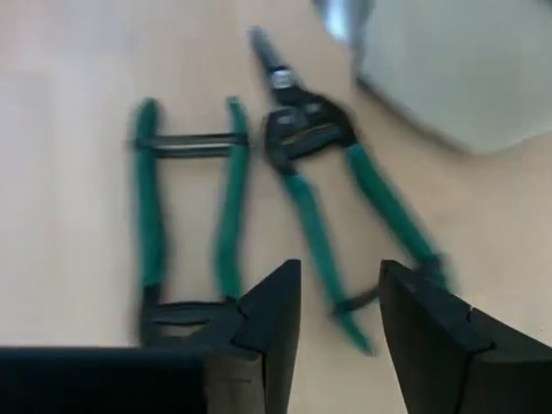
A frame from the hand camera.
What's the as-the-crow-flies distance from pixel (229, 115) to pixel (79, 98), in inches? 2.8 inches
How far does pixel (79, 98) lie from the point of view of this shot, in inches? 7.3 inches
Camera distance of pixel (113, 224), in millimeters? 171 millimeters
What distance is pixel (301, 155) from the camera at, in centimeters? 17.6 centimeters
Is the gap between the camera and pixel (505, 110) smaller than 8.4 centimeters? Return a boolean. false
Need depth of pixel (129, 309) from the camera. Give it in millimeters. 163 millimeters
